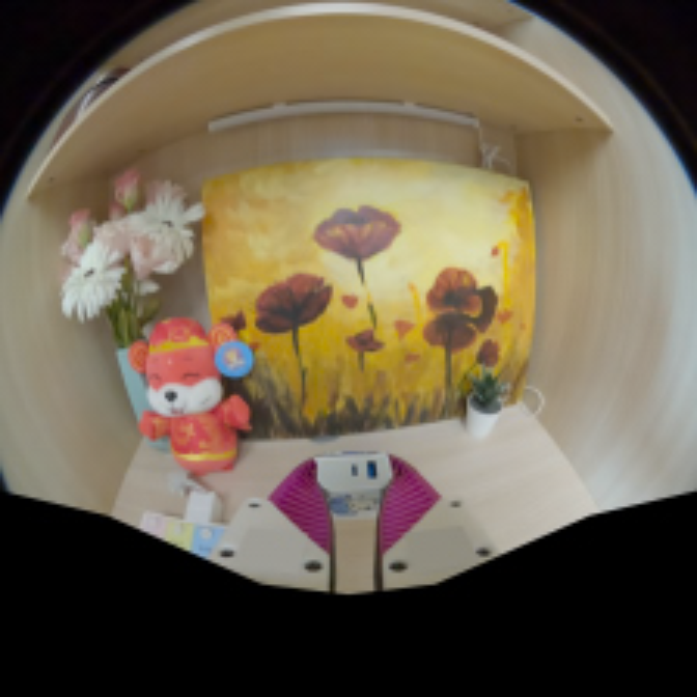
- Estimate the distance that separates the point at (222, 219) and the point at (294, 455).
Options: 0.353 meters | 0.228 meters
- 0.353 meters
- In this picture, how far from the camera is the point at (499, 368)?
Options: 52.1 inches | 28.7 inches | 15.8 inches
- 15.8 inches
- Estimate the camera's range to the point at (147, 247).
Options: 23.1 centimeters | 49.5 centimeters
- 23.1 centimeters
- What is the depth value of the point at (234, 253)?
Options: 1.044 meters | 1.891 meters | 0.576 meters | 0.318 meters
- 0.318 meters
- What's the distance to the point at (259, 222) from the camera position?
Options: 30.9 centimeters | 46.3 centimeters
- 30.9 centimeters
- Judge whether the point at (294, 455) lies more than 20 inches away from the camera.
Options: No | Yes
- No
